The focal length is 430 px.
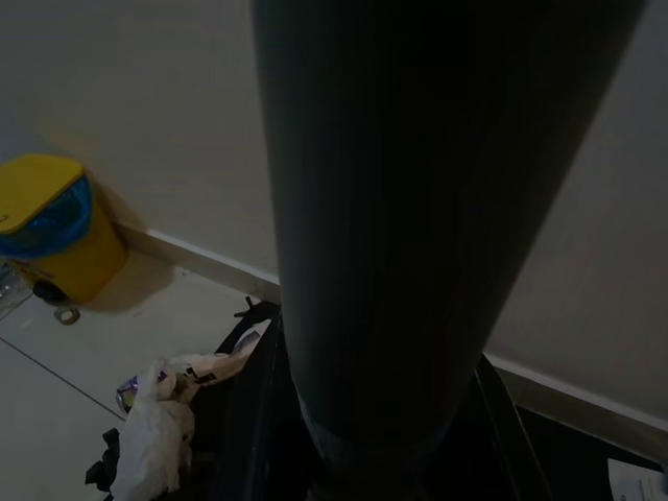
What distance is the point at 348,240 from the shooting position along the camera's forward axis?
0.146 feet

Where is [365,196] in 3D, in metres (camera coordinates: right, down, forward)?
(0.003, -0.005, 0.041)

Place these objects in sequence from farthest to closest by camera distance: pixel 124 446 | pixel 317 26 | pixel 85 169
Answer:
1. pixel 85 169
2. pixel 124 446
3. pixel 317 26

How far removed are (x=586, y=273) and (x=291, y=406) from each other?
513 millimetres

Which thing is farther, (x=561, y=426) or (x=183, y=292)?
(x=183, y=292)

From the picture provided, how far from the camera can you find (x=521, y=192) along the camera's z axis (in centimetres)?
4.0

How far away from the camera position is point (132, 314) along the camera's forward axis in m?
0.914

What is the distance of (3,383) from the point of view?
0.830 metres

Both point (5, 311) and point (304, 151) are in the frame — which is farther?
point (5, 311)

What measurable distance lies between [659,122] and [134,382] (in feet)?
2.697

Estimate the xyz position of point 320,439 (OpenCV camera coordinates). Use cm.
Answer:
(-0.2, 2.9, 6.3)

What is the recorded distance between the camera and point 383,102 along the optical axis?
36 millimetres

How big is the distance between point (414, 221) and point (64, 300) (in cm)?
110.3

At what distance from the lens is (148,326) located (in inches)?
34.96

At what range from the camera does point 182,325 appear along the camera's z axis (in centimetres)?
88.2

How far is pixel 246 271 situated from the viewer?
85.5cm

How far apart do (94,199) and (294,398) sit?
1065 millimetres

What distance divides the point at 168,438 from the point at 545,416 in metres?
0.602

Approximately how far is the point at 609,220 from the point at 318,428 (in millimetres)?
467

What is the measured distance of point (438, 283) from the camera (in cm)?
4.4

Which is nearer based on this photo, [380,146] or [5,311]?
[380,146]

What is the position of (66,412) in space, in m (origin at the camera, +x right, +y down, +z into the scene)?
(-0.500, 0.304, 0.778)

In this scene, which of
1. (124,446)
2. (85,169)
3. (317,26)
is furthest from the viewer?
(85,169)
